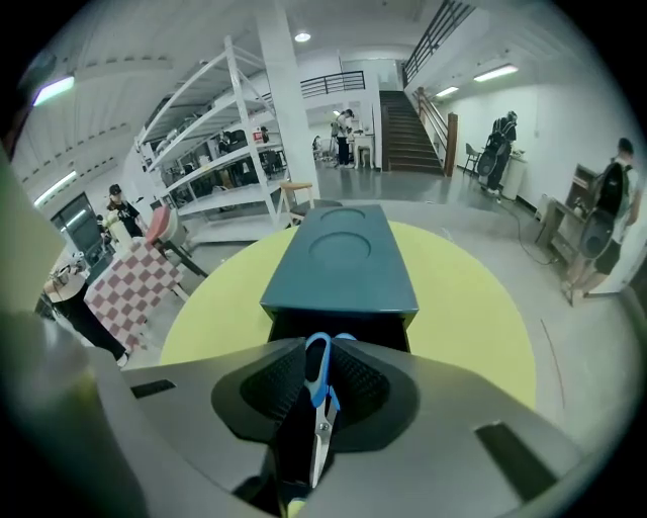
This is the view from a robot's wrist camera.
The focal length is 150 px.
For this photo, is pixel (x=358, y=198) or pixel (x=414, y=252) closer to the camera?
Pixel (x=414, y=252)
Give me the depth of pixel (x=233, y=227). Report lengths in meters.
1.88 m
Of pixel (x=303, y=181) and pixel (x=453, y=180), which one is farther from the camera?
Pixel (x=453, y=180)
how far apart pixel (x=237, y=285) and pixel (x=358, y=198)
Report lengths in meters.
1.57 m
How far does pixel (x=237, y=285) lie from the point of view of this shot, in meters?
0.27 m
What distance is pixel (x=259, y=272) from the camera at, in meters?
0.29 m
Distance, pixel (x=259, y=272) to pixel (x=233, y=227), in meters?
1.99 m
